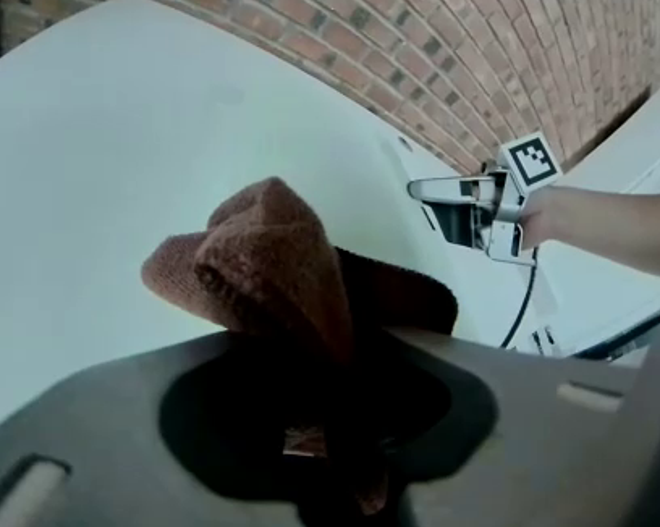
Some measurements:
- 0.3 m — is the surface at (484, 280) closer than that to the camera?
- No.
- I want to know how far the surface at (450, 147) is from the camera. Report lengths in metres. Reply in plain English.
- The distance between the lens and the surface at (450, 147) is 0.755 m.
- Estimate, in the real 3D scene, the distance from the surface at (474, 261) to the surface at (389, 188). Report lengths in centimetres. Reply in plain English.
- Between the surface at (474, 261) and the surface at (389, 188), the distance is 27.8 cm.
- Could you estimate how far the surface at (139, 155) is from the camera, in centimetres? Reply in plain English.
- The camera is separated from the surface at (139, 155) by 16.8 cm.
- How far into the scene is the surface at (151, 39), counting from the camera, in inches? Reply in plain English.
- In camera coordinates, the surface at (151, 39) has a depth of 8.1 in.
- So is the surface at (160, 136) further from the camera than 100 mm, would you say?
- Yes.
